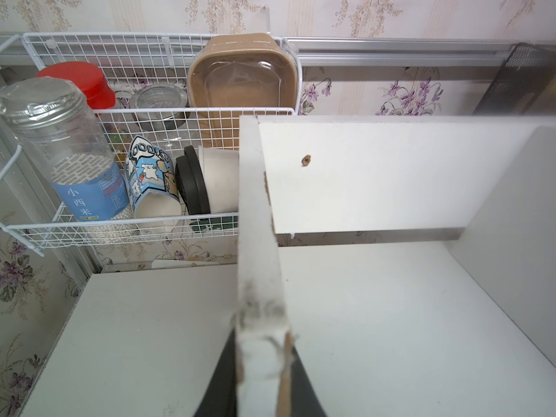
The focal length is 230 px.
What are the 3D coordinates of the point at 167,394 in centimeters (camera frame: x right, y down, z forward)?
(-15.9, 25.0, 32.6)

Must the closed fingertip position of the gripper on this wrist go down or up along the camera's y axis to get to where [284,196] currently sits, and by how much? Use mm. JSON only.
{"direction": "up", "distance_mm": 58}

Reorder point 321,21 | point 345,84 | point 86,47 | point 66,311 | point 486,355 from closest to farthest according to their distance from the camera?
1. point 486,355
2. point 86,47
3. point 321,21
4. point 345,84
5. point 66,311

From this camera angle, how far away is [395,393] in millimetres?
135

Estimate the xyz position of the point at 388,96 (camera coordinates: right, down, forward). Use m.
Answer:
(0.191, -0.183, 0.421)

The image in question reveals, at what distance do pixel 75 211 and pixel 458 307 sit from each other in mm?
343

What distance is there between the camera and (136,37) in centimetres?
26.9

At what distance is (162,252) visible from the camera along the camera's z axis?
0.514 metres

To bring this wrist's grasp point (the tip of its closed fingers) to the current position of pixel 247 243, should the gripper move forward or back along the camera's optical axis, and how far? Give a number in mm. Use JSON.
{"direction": "back", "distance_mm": 27}

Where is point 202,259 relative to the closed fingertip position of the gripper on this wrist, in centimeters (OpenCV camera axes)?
(-17.3, 6.3, 44.6)

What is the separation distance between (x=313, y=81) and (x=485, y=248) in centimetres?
31.2

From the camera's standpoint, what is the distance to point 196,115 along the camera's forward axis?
0.258 meters

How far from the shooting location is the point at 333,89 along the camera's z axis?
1.304 ft

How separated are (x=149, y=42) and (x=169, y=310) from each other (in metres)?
0.397

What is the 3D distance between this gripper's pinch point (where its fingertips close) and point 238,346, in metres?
0.048

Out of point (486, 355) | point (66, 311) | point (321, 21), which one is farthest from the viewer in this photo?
point (66, 311)

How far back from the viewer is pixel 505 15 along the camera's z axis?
38.2cm

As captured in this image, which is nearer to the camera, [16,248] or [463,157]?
[463,157]

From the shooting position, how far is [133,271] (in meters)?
0.476

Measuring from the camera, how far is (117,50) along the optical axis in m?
0.272

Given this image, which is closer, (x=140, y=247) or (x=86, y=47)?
(x=86, y=47)

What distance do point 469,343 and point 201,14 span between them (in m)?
0.425

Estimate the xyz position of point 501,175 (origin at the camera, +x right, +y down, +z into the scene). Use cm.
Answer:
(15.9, -2.2, 17.9)

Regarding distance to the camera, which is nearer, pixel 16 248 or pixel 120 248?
pixel 16 248

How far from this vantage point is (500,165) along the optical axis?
6.87 inches

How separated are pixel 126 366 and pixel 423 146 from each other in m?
0.462

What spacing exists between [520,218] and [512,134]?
5.4 cm
